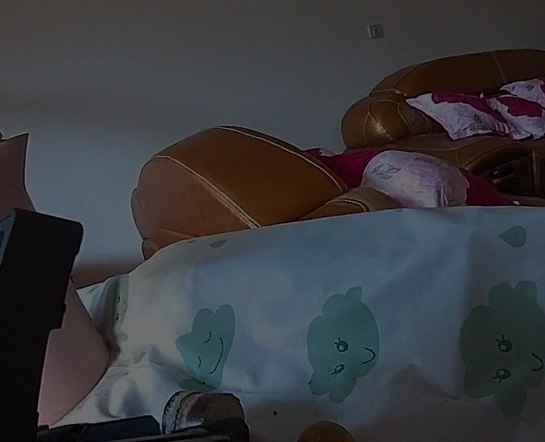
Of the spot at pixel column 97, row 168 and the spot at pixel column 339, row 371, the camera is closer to the spot at pixel column 339, row 371.
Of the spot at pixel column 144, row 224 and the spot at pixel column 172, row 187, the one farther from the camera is the spot at pixel column 144, row 224.
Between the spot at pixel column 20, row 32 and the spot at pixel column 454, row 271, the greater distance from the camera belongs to the spot at pixel column 20, row 32.
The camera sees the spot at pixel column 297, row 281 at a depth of 28 centimetres.
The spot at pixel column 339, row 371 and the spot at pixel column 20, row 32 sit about 236 centimetres from each other.
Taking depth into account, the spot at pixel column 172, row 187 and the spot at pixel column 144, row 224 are 59 centimetres apart.
